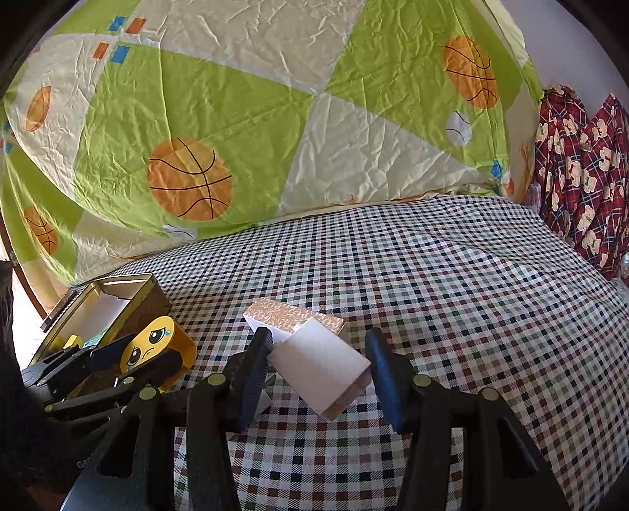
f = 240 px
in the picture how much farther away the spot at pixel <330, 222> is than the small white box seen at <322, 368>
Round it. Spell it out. Twenty-nine centimetres
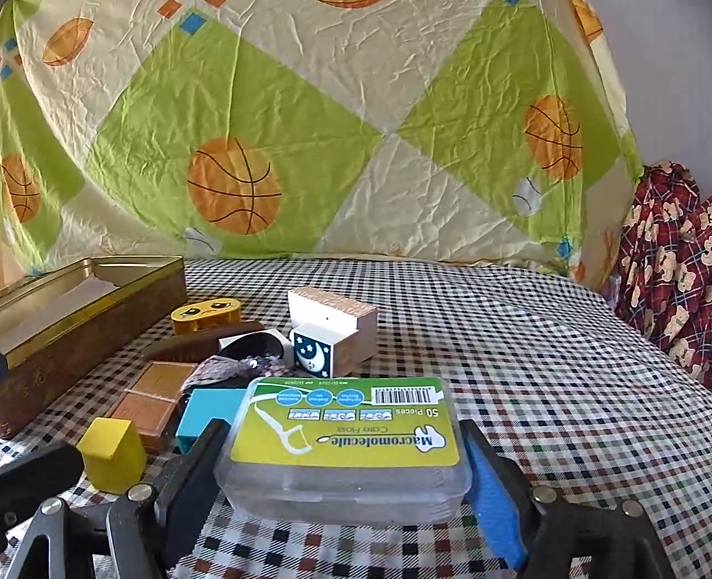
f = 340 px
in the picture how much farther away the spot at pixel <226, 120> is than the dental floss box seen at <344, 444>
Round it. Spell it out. Thirty-six centimetres
